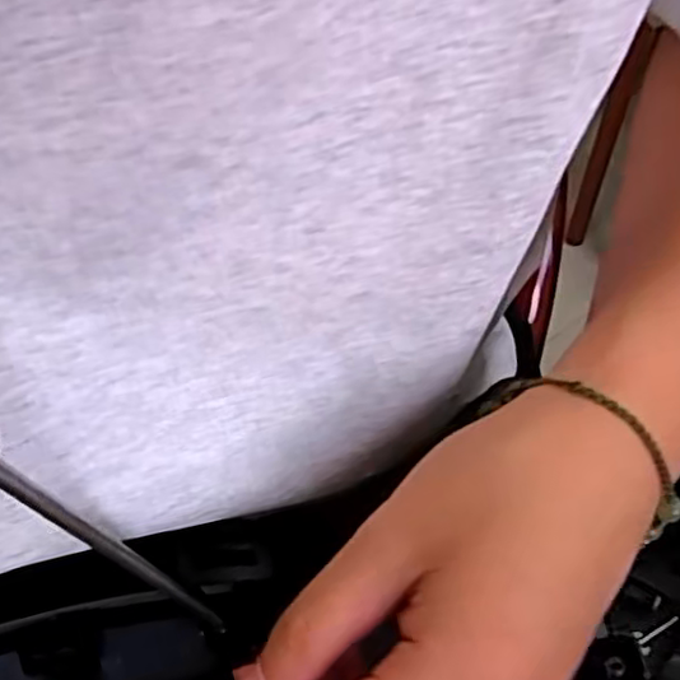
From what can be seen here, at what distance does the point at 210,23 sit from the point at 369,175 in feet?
0.178

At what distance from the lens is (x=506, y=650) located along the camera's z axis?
16.4 centimetres

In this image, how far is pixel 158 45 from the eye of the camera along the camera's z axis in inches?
7.13

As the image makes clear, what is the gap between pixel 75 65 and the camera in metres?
0.187

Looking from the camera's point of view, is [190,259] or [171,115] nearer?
[171,115]

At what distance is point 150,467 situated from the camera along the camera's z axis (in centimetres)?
23.3

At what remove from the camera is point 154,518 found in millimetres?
236

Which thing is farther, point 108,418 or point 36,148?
point 108,418

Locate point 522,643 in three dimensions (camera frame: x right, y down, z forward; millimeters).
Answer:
(41, 68, 166)

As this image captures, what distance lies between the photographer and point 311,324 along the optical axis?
0.236 meters

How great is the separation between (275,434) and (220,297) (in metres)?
0.047

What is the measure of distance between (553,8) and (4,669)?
290mm

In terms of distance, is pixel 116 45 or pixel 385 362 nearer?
pixel 116 45

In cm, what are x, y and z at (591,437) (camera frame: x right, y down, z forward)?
(6.3, 2.6, 19.9)

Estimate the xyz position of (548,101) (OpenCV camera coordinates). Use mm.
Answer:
(48, -52, 201)

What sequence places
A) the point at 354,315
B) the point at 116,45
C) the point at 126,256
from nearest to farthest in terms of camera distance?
the point at 116,45 → the point at 126,256 → the point at 354,315

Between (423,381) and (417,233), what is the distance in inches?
1.86

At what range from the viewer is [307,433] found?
0.250 metres

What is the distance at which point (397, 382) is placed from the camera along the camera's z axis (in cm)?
24.8

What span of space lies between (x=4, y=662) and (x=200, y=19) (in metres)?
0.250

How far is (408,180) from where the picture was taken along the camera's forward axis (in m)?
0.217

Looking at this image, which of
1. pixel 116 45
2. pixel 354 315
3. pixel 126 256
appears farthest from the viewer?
pixel 354 315

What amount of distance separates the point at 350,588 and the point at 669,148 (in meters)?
0.169
